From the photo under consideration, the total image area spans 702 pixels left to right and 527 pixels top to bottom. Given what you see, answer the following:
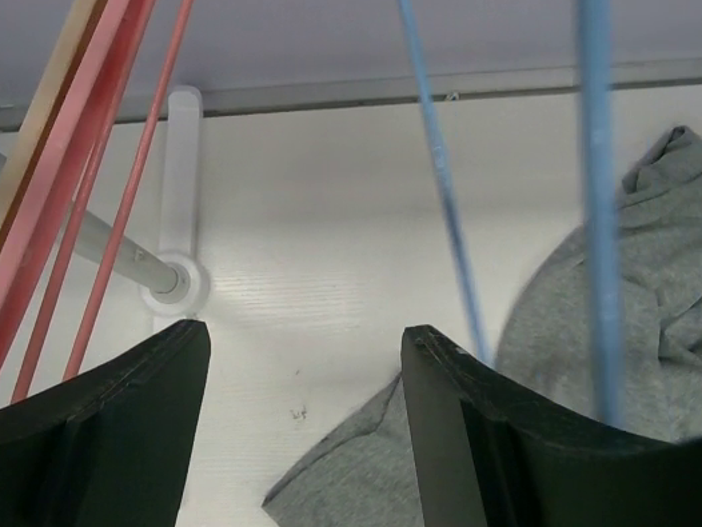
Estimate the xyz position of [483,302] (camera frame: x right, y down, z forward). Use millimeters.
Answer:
(119, 35, 476)

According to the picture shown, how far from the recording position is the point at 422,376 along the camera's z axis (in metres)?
0.123

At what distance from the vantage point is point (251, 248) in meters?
0.481

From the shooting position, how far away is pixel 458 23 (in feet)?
1.499

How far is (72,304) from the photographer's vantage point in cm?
46.5

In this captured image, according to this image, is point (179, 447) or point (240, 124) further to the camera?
point (240, 124)

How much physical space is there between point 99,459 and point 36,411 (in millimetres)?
12

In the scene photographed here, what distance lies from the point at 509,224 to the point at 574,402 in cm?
16.4

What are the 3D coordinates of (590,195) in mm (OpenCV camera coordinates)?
(222, -63, 496)

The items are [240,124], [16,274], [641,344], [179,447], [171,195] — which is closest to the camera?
[179,447]

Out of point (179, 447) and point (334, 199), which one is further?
point (334, 199)

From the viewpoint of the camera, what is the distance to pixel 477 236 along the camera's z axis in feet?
1.599

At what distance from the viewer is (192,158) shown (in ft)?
1.569

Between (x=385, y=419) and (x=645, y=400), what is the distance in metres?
0.208

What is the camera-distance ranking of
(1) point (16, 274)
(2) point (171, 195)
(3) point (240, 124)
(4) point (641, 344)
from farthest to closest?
(3) point (240, 124), (2) point (171, 195), (4) point (641, 344), (1) point (16, 274)

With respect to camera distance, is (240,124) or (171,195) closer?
(171,195)

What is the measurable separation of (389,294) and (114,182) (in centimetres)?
28.2

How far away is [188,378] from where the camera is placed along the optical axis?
12.8 centimetres

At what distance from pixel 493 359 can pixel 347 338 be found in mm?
129

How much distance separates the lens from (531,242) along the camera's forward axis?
487 millimetres

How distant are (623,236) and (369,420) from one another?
0.909 ft

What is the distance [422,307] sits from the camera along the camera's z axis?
0.474 m

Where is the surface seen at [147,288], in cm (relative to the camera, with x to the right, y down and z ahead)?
(-17.6, 2.2, 44.1)
